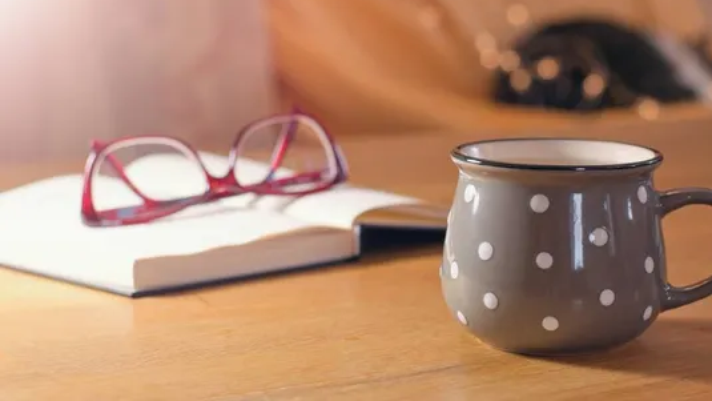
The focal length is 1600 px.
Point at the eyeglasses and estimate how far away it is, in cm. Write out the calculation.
Position in the image: (190, 176)
Endpoints: (84, 189), (340, 149)
Apparent span = sqrt((340 - 84)^2 + (189 - 149)^2) = 259 px
Real span: about 14.0 cm
Distance = focal length * real span / apparent span = 1600 * 14.0 / 259 = 86.5 cm
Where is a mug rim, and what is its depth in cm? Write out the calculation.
Position in the image: (556, 167)
Endpoints: (450, 153), (660, 159)
Apparent span = sqrt((660 - 450)^2 + (159 - 153)^2) = 210 px
Real span: about 8.4 cm
Distance = focal length * real span / apparent span = 1600 * 8.4 / 210 = 64.0 cm
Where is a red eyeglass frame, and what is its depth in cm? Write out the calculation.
Position in the image: (214, 181)
Endpoints: (81, 200), (342, 155)
Apparent span = sqrt((342 - 81)^2 + (200 - 155)^2) = 265 px
Real span: about 13.2 cm
Distance = focal length * real span / apparent span = 1600 * 13.2 / 265 = 79.7 cm
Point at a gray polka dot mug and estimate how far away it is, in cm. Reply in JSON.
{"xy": [566, 243], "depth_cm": 61.3}
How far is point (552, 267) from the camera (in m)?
0.612
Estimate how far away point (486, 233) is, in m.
0.622
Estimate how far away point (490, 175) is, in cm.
62.1
